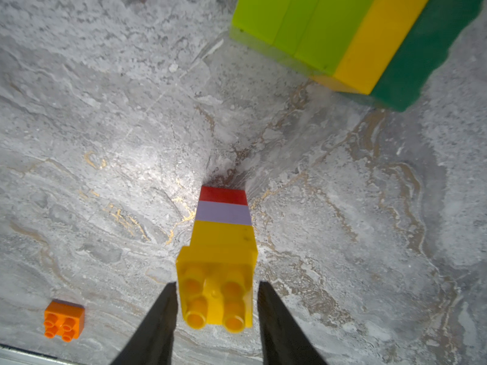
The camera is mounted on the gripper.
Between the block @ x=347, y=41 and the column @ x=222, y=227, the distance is ninety-four millimetres.
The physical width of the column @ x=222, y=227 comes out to thirty-two millimetres.
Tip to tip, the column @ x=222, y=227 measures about seventy-five millimetres.
